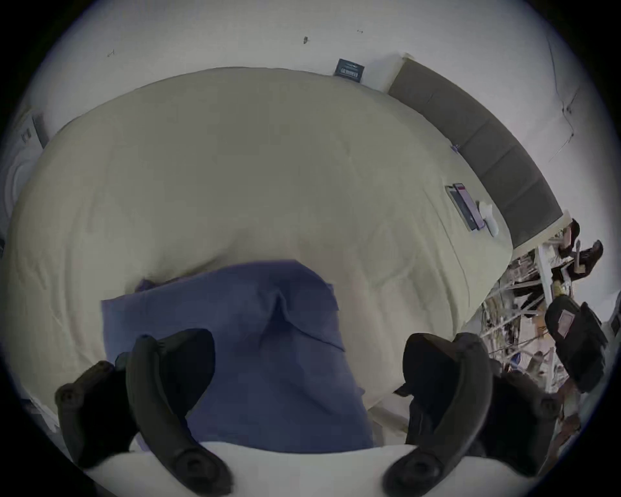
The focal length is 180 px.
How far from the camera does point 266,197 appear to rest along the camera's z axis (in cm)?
21.5

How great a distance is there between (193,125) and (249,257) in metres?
0.289

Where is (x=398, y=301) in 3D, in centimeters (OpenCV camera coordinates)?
(11.3, 6.7, 21.5)

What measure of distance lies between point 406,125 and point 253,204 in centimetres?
66.9

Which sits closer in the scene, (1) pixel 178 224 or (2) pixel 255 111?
(1) pixel 178 224

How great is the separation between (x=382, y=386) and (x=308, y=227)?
21.1cm

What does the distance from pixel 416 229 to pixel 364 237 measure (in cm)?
11.9

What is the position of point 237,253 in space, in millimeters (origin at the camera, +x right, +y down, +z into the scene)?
(-74, 4, 175)

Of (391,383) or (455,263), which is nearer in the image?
(391,383)

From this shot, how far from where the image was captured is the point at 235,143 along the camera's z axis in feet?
0.794

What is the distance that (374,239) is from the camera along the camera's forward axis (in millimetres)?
239

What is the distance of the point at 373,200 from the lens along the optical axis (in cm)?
27.3

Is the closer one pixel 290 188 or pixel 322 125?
pixel 290 188

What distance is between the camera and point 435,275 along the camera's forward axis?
0.254m

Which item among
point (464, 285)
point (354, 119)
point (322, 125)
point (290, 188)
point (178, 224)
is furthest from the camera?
point (354, 119)

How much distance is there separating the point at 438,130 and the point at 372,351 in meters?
0.961

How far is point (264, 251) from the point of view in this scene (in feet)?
0.607

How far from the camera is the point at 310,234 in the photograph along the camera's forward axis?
0.210 m

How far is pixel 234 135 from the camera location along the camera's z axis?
24.9cm

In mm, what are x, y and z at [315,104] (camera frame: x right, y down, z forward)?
(12, -381, 387)

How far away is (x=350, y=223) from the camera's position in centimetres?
23.6

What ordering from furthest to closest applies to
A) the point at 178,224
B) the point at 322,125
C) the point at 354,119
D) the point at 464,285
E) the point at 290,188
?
the point at 354,119 > the point at 322,125 > the point at 464,285 > the point at 290,188 > the point at 178,224

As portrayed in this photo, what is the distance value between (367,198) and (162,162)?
0.318 meters
